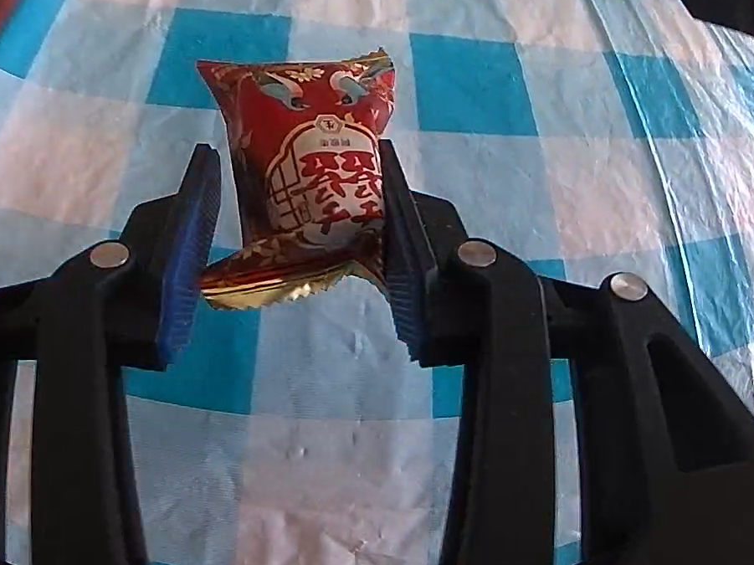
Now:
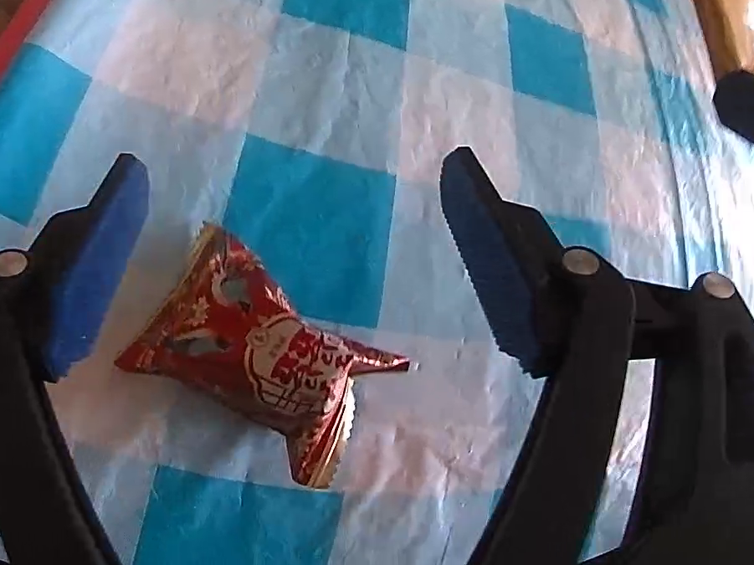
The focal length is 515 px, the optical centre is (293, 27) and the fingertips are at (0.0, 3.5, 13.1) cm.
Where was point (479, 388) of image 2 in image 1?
[386, 471]
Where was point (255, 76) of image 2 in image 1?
[118, 174]
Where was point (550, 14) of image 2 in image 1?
[471, 30]
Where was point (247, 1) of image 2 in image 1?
[113, 99]
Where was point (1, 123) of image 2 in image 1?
out of view
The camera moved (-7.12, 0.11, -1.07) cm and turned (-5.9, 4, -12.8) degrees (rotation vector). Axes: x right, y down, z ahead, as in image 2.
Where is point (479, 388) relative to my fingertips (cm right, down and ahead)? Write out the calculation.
In image 1: (386, 471)
Lens distortion: too large to triangulate
Depth by eye ≈ 13.3 cm
Right of the camera ≈ 6.2 cm
Down from the camera ≈ 12.1 cm
Offset = (right, down, depth) - fingertips = (6.2, 12.1, 13.3) - (0.0, 3.5, 13.1) = (6.2, 8.6, 0.2) cm
Between the fingers? no
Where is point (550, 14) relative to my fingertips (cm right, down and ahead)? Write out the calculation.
In image 1: (471, 30)
Lens distortion: too large to triangulate
Depth by eye ≈ 26.0 cm
Right of the camera ≈ 14.3 cm
Down from the camera ≈ -0.7 cm
Offset = (right, down, depth) - fingertips = (14.3, -0.7, 26.0) - (0.0, 3.5, 13.1) = (14.3, -4.2, 12.9) cm
Between the fingers? no
